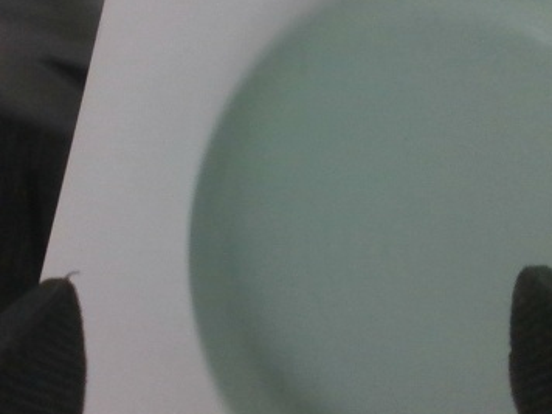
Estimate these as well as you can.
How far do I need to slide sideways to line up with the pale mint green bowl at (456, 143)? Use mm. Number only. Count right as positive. +64
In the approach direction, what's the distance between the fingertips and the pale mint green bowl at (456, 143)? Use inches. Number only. 5.7
